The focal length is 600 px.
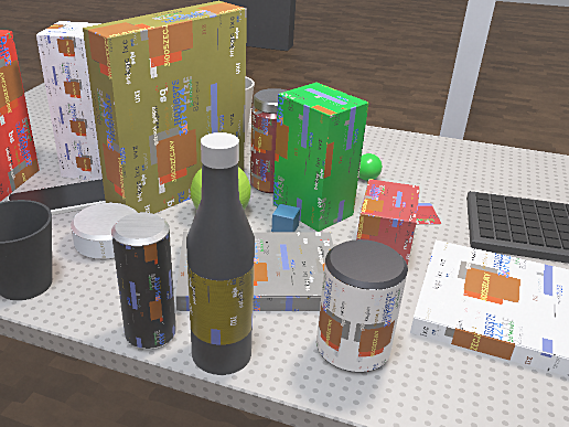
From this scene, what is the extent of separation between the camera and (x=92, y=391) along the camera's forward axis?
1.307 m

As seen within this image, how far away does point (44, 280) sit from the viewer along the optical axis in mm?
649

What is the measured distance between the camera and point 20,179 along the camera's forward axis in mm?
854

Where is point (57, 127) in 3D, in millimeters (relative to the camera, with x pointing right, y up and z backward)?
(-325, 123, -843)

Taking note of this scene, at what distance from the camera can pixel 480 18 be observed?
179.2 cm

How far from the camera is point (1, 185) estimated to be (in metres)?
0.813

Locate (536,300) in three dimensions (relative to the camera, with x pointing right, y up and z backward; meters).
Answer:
(0.264, -0.093, -0.661)

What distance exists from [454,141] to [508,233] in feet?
1.003

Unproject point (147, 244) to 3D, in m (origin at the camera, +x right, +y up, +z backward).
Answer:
(-0.122, -0.027, -0.523)

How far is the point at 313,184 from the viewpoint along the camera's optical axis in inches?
30.22

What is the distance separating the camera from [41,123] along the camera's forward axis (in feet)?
3.446

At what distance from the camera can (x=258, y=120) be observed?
0.817 metres

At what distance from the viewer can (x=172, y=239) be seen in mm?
760
